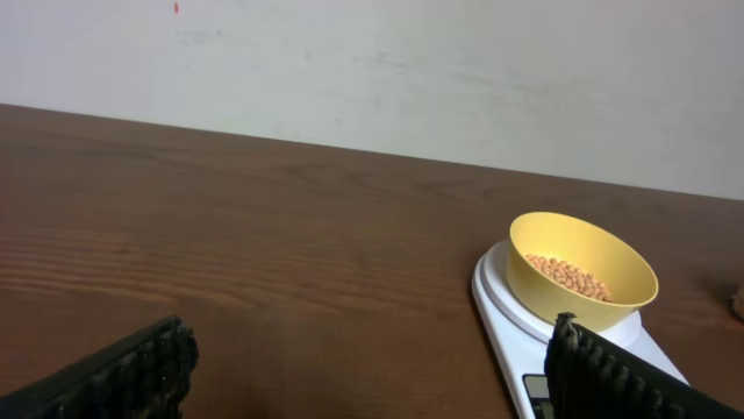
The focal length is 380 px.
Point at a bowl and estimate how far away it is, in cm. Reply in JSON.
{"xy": [549, 234], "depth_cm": 36.3}
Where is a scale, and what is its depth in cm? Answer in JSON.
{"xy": [520, 332], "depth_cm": 30.5}
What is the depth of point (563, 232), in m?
0.36
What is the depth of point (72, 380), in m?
0.07
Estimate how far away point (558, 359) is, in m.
0.09
